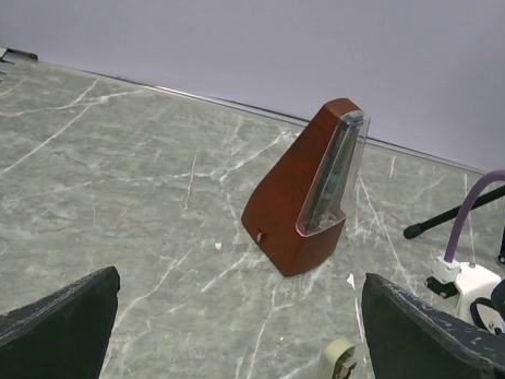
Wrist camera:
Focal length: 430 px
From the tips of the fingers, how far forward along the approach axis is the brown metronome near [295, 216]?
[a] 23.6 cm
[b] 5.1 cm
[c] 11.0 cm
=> [a] 23.6 cm
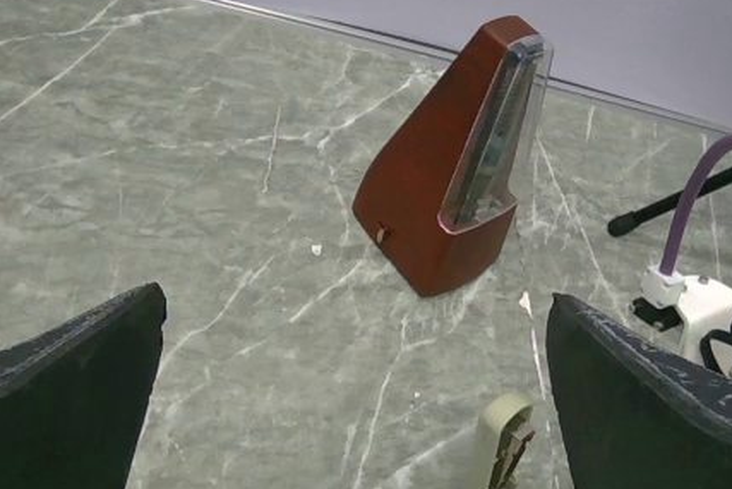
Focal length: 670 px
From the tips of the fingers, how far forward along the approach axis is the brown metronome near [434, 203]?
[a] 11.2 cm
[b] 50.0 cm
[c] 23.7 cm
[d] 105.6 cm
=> [c] 23.7 cm
